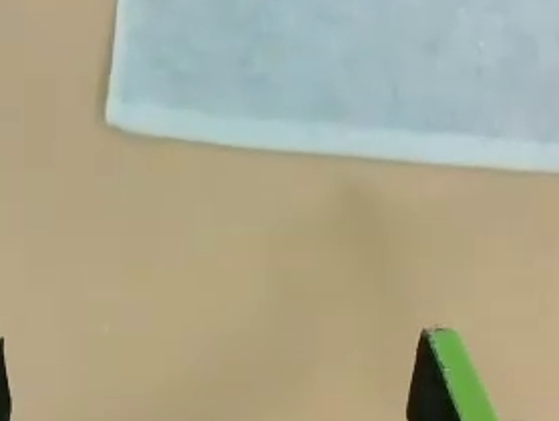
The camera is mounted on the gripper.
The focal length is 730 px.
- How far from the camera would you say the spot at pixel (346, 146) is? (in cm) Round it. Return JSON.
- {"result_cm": 41}
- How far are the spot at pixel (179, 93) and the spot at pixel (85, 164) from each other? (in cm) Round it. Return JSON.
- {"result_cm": 7}
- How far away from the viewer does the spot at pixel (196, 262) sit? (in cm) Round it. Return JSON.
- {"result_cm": 44}
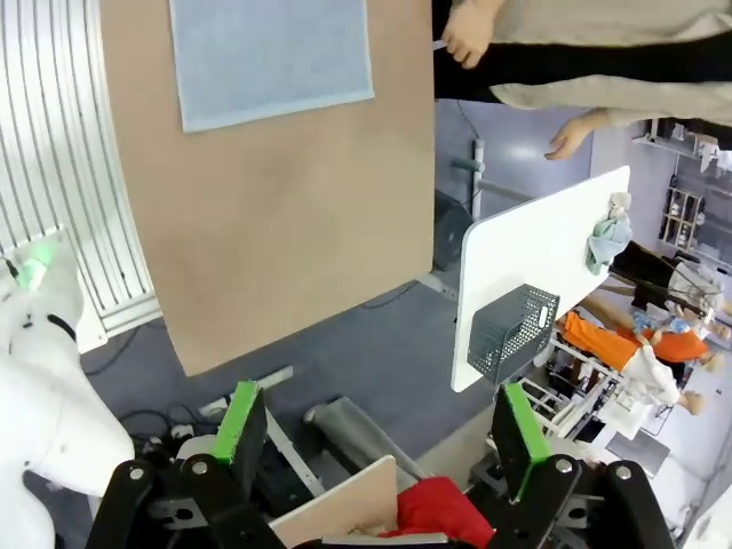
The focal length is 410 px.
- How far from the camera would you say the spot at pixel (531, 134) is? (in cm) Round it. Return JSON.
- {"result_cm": 250}
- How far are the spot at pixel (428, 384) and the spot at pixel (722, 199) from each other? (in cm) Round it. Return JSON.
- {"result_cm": 638}
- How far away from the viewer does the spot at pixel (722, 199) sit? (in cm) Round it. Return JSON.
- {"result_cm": 510}
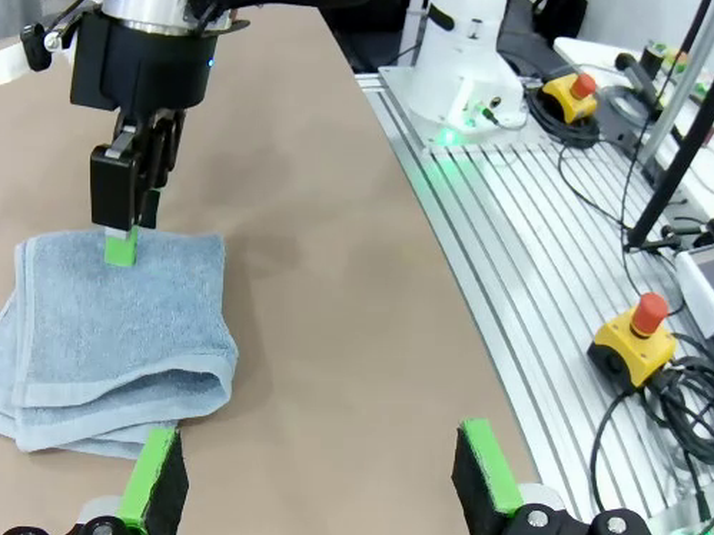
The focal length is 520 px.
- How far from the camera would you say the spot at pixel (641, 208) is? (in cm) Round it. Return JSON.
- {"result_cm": 78}
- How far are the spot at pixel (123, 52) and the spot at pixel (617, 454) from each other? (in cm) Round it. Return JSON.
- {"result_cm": 59}
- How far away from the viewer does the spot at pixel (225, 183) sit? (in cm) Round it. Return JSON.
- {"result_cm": 48}
